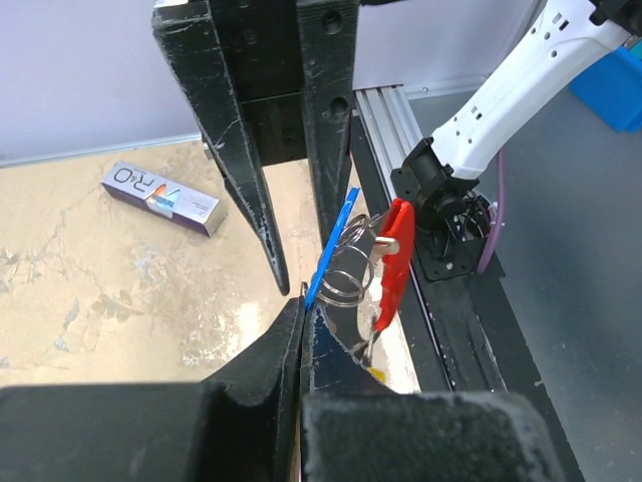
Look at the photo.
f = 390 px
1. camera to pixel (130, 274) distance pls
Roughly 56 centimeters.
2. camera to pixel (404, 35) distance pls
Roughly 65 centimeters.
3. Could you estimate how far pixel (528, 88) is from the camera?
Roughly 37 centimeters.
